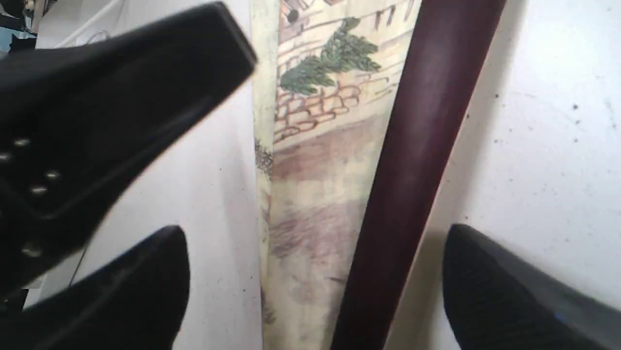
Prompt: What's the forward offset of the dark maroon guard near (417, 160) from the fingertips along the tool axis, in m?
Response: The dark maroon guard near (417, 160): 0.017 meters.

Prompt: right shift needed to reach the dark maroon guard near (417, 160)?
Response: yes

